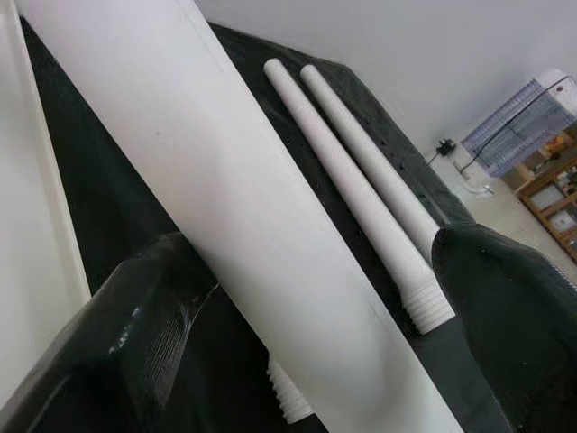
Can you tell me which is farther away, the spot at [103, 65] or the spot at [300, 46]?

The spot at [300, 46].

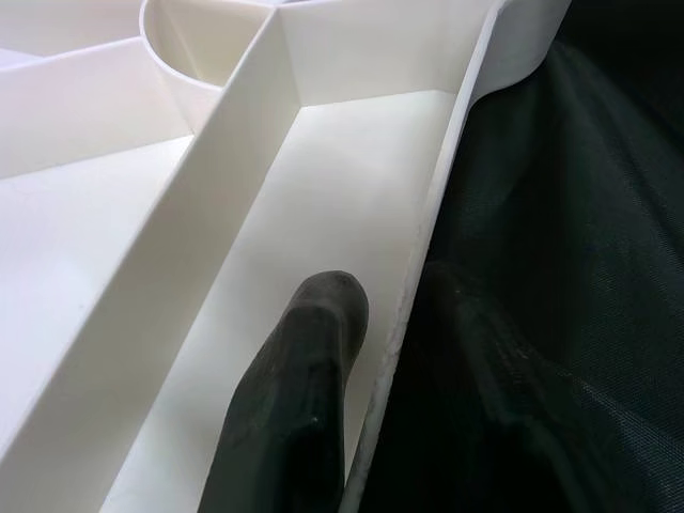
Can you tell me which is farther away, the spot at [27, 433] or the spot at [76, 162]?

The spot at [76, 162].

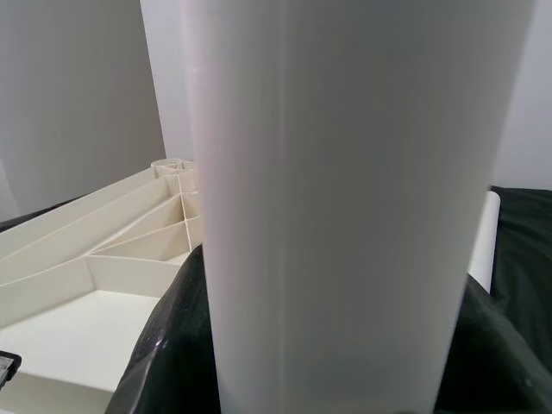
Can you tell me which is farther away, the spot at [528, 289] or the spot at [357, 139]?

The spot at [528, 289].

